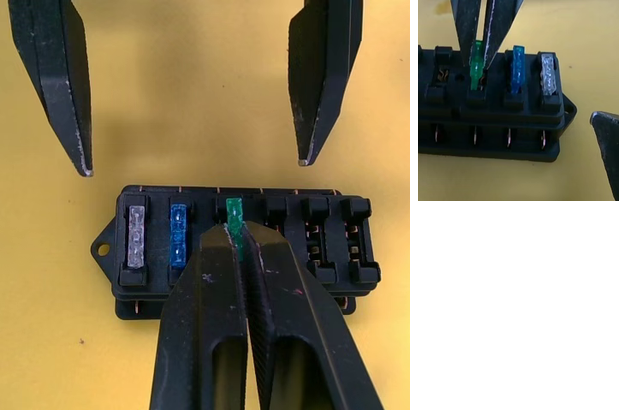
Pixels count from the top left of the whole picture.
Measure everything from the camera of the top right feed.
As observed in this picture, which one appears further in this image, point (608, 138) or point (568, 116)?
point (568, 116)

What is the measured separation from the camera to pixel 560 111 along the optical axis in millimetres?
111

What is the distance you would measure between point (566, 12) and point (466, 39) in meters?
0.10

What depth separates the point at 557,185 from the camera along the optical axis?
11.7 cm

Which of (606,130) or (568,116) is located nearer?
(606,130)

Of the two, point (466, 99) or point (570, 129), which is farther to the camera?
point (570, 129)

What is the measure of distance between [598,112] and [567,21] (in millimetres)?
92

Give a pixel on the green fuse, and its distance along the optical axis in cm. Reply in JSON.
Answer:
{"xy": [476, 68], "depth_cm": 10.3}

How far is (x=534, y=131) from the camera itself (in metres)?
0.11

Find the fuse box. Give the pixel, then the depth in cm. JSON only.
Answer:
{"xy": [462, 100], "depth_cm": 10.7}

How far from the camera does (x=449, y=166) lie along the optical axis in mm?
116

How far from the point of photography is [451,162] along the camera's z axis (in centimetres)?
11.7

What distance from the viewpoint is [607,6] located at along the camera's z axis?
0.19 m

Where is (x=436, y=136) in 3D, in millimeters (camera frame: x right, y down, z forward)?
(-34, 15, 112)

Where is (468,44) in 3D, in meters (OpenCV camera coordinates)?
(-0.019, -0.021, 0.100)

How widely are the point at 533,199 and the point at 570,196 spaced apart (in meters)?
0.01

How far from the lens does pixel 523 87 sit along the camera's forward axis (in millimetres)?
114

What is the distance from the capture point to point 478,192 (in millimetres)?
111
